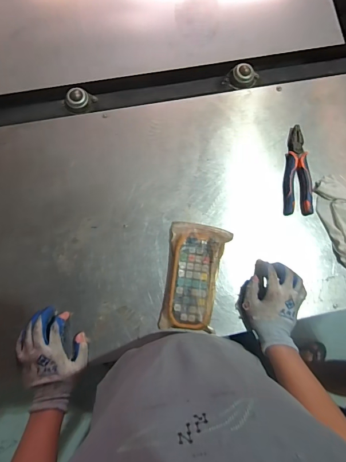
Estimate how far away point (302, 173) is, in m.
0.729
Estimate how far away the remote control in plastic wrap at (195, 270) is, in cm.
68.8
